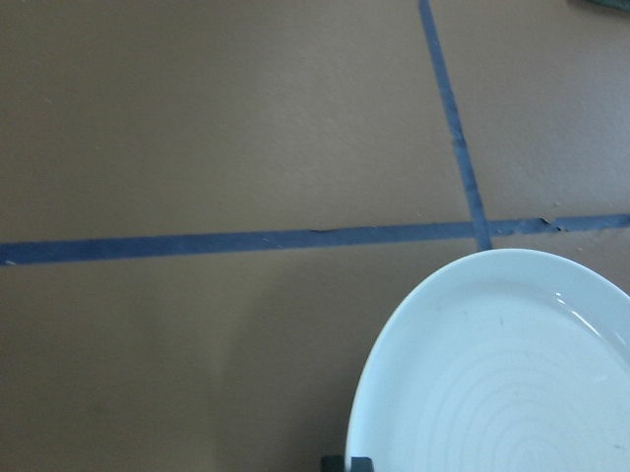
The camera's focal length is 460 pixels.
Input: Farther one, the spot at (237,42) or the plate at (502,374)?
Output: the spot at (237,42)
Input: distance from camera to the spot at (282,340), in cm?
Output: 21 cm
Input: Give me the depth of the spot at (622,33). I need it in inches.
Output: 14 in
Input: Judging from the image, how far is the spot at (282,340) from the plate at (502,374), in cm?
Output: 11 cm
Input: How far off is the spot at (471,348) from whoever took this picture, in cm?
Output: 22 cm
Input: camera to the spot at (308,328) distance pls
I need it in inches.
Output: 9 in
